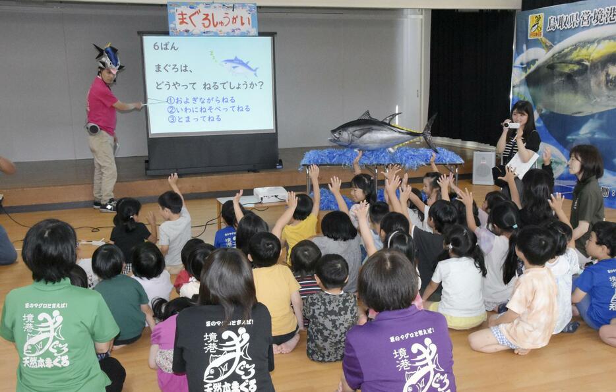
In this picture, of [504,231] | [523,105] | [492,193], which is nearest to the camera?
[504,231]

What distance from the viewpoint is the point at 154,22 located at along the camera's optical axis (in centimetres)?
839

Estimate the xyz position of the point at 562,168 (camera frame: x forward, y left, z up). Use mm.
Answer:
(6434, -2881, 306)

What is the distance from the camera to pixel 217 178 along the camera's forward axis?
6.59 metres

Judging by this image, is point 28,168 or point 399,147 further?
point 28,168

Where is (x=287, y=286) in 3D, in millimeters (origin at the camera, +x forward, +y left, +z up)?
(2746, 100, -440)

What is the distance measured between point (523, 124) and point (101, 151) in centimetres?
406

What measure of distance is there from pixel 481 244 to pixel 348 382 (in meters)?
1.83

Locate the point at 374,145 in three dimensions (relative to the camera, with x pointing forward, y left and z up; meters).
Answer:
(5.21, -0.61, 0.46)

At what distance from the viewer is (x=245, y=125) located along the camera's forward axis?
21.9 ft

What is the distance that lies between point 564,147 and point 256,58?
3.63 m

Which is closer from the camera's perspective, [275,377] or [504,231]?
[275,377]

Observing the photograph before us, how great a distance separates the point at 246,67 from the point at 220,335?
5.26 meters

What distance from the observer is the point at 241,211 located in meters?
3.62

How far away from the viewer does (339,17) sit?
9.27 m

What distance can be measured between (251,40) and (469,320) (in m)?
4.51

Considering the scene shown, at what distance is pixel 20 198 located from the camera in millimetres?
6012

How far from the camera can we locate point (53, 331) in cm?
179

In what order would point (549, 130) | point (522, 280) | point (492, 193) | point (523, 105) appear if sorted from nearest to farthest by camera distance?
point (522, 280) → point (492, 193) → point (523, 105) → point (549, 130)

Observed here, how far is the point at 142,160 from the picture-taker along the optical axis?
320 inches

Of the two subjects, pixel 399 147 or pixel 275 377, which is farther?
pixel 399 147

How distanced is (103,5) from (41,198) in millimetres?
3409

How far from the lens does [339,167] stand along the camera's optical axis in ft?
23.3
